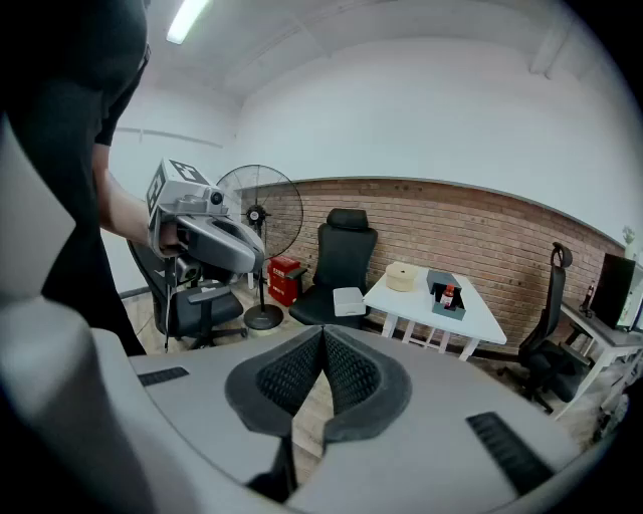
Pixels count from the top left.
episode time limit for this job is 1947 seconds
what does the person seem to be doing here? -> holding up a hand-held gripper device
Give me the range from the camera to the office chair at pixel [346, 251]. In feet, please. Digits only. -> 4.3
Can you tell how far the point at [360, 140] is from the camera in feet? Digits only. -> 3.7
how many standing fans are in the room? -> just one
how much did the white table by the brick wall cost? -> can't tell from the photo
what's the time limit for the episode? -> 1947 seconds
